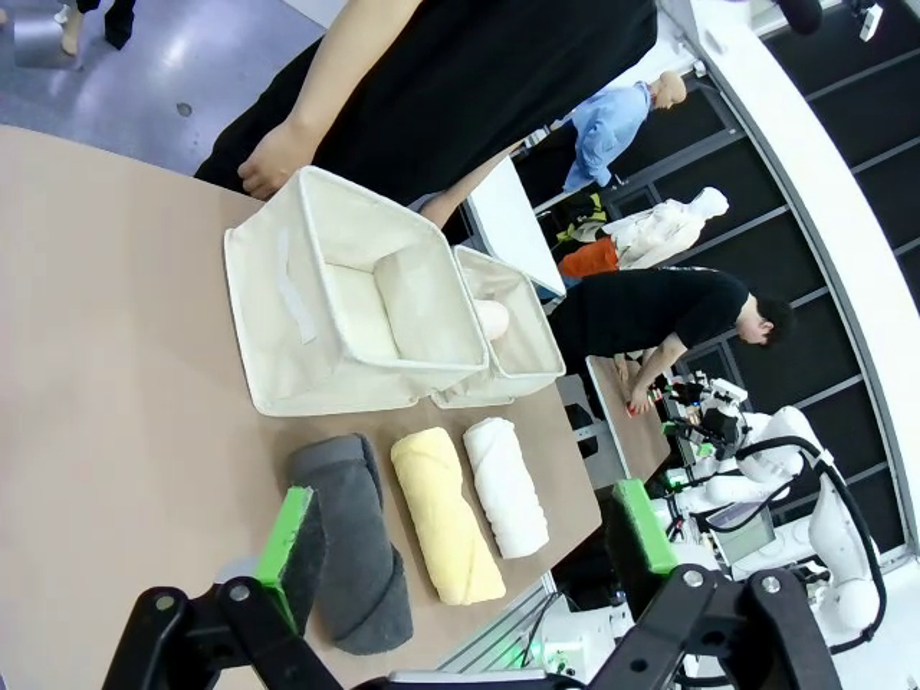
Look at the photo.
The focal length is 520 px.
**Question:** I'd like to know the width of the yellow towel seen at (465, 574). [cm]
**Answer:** 7.0 cm.

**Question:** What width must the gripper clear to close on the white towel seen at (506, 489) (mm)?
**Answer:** 81 mm.

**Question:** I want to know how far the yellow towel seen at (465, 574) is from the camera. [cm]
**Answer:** 56.3 cm.

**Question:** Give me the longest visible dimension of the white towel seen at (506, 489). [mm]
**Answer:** 213 mm.

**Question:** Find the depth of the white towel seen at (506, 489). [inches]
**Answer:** 29.0 in.

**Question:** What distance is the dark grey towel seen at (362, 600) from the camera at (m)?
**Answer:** 0.418 m.

